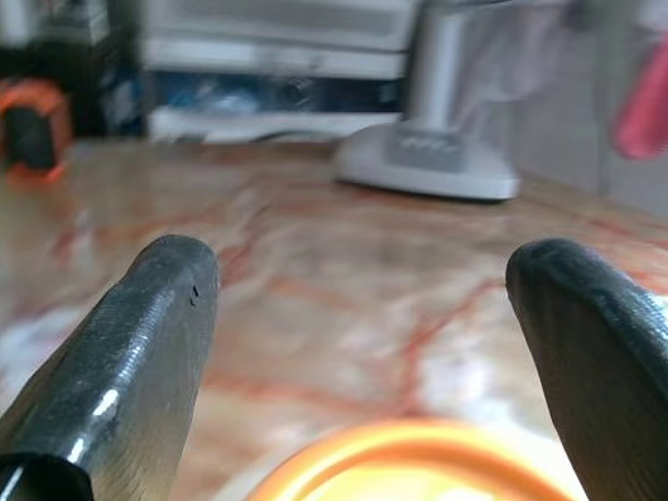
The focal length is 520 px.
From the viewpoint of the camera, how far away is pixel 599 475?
0.242ft

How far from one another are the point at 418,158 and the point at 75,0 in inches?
25.62

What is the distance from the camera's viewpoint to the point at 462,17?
2.260 feet

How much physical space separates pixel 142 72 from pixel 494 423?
84.7 centimetres

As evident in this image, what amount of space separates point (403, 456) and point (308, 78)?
0.869 m

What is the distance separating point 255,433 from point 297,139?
2.653 feet

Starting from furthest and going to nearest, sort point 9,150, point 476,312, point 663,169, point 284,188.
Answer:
1. point 663,169
2. point 284,188
3. point 9,150
4. point 476,312

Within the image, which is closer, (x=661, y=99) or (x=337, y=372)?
(x=337, y=372)

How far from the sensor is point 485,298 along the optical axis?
0.431 metres

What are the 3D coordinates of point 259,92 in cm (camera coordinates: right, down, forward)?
(-13.9, -29.4, 95.6)

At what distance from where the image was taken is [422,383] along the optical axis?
1.039 feet

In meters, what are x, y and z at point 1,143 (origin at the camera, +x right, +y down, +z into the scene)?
(-0.347, -0.112, 0.533)

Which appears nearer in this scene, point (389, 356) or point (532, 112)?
point (389, 356)

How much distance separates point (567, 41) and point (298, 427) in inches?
32.02

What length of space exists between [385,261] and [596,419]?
16.10 inches

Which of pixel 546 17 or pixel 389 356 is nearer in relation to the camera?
pixel 389 356

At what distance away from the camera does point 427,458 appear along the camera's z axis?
0.211 metres

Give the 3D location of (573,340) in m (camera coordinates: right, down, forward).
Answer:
(0.037, 0.014, 0.079)

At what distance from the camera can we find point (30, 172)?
0.559 meters

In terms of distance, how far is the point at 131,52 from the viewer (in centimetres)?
88.1

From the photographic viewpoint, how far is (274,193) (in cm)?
64.0

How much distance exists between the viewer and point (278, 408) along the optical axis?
28.4cm

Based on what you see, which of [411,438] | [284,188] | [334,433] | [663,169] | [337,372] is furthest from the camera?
[663,169]
